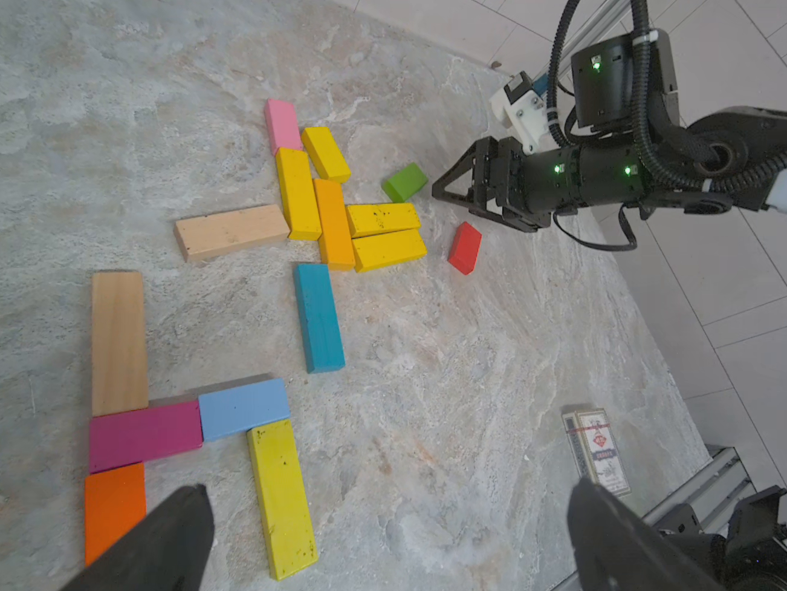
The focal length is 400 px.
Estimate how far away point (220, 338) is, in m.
0.302
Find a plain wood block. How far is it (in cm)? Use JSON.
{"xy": [210, 236], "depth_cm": 31.9}
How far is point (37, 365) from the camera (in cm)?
23.8
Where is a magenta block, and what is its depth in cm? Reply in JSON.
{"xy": [141, 435], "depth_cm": 24.5}
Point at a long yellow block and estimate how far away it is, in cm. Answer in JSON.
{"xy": [290, 541], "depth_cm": 26.0}
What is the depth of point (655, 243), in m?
0.722
